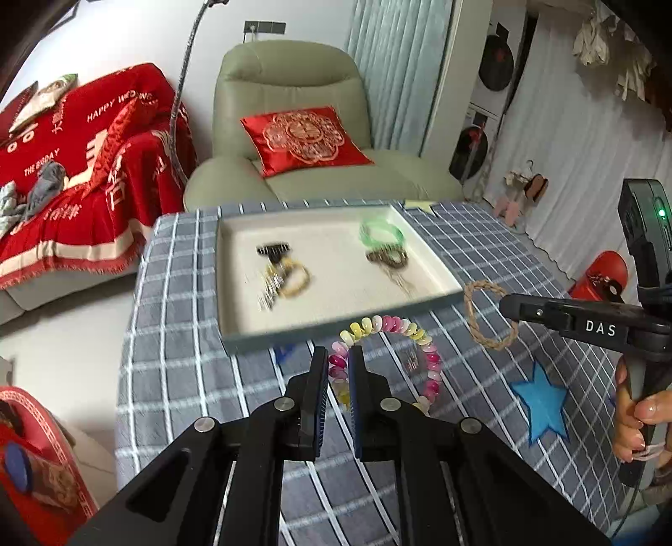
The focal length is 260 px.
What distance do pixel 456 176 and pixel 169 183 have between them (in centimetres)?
175.3

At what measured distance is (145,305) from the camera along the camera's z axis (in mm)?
241

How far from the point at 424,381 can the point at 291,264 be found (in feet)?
0.677

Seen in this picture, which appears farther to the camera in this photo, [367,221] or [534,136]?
[534,136]

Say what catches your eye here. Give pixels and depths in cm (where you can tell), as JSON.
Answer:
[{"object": "green armchair", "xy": [294, 83], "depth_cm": 91.5}, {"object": "tray", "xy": [235, 336], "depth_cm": 21.0}, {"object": "red-covered sofa", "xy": [63, 168]}]

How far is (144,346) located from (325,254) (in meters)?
0.256

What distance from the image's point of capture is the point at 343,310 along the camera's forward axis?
28.9 centimetres

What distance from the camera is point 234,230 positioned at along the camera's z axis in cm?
35.6

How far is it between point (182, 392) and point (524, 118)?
2.747 meters

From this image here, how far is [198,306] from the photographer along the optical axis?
26.3 centimetres

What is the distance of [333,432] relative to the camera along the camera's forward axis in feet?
0.645

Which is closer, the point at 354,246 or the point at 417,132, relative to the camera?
the point at 354,246

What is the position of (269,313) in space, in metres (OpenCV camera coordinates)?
(-0.074, 0.029, 0.271)

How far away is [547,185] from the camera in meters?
1.544

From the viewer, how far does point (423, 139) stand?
1.123 m

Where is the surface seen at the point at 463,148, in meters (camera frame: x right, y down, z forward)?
(0.893, -0.995, 1.504)

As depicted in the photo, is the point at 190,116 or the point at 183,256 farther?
the point at 190,116

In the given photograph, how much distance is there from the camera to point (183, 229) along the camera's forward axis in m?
0.352
